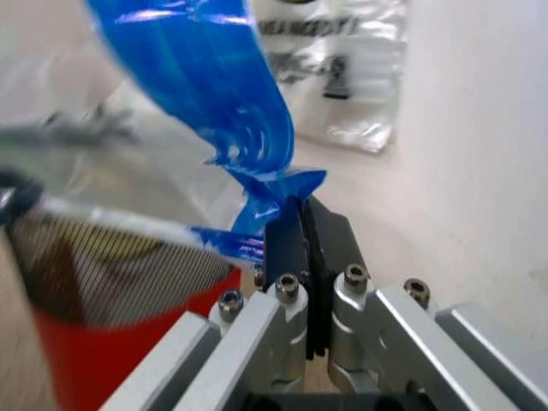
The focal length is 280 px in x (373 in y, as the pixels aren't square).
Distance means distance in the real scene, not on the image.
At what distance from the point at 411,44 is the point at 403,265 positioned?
21.9cm

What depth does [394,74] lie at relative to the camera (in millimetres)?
355

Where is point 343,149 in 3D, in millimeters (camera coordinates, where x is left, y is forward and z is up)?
(-108, 418, 65)

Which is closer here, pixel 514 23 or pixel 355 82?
pixel 514 23

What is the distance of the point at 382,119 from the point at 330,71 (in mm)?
88

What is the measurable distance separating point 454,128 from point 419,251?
12.5cm

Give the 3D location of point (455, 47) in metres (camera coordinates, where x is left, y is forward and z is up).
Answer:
(-0.210, 0.316, 0.137)

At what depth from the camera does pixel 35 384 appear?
345 millimetres

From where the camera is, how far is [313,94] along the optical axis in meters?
0.417

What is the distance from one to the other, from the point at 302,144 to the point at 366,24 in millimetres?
162

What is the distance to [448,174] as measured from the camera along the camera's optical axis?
34.0 cm

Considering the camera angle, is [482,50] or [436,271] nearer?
[482,50]

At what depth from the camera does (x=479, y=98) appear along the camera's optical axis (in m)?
0.309

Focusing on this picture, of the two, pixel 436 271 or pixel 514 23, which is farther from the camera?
pixel 436 271

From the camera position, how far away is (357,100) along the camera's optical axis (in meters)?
0.379

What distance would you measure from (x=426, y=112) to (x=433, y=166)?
0.168 feet

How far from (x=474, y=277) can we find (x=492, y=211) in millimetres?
65

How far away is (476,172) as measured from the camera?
32.1cm

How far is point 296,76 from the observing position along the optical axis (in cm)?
43.2

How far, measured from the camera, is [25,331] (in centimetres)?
40.8

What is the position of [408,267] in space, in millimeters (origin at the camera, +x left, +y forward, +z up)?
(-193, 389, -64)
